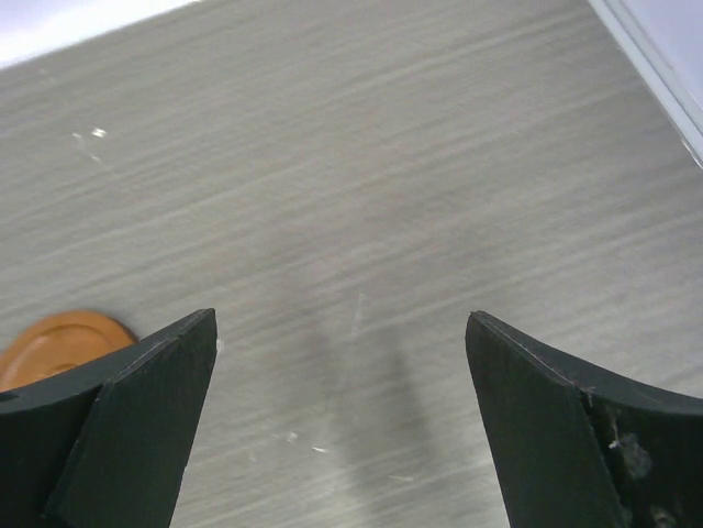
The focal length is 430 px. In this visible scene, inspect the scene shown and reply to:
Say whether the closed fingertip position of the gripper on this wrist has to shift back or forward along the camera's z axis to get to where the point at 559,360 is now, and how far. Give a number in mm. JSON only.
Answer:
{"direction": "back", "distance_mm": 53}

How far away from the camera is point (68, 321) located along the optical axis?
281mm

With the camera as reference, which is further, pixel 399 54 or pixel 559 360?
pixel 399 54

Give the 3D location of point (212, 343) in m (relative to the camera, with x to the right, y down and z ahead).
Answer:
(-0.046, 0.026, 0.148)

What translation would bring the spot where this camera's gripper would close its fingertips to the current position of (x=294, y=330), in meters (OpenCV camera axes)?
(-0.029, 0.021, 0.120)

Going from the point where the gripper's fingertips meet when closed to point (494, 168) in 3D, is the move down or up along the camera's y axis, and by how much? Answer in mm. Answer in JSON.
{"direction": "up", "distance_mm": 85}

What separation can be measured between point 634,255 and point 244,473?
264 mm

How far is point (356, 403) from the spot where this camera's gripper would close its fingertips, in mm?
118

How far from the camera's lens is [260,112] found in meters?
0.33

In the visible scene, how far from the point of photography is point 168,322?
282 mm

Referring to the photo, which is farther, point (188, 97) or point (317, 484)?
point (188, 97)

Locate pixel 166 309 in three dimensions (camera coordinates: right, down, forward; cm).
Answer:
(-11.9, 2.7, 28.6)

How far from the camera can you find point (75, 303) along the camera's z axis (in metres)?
0.30

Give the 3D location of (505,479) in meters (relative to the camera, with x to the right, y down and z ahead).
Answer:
(0.042, 0.056, 0.113)

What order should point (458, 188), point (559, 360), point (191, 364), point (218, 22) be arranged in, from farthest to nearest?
point (218, 22) → point (458, 188) → point (191, 364) → point (559, 360)

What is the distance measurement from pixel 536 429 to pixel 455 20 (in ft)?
1.10

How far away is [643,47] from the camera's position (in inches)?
12.16

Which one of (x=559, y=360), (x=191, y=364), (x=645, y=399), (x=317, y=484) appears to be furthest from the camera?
(x=317, y=484)

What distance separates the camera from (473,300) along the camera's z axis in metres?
0.26

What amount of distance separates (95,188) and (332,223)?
0.19 m

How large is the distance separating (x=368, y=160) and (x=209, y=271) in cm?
13.3

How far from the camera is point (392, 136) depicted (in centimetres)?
30.6

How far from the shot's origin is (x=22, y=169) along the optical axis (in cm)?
34.1

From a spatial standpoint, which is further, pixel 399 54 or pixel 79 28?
pixel 79 28

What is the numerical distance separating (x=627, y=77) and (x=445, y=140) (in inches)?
5.30

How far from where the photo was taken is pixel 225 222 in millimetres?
301

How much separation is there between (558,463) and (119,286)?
29.1cm
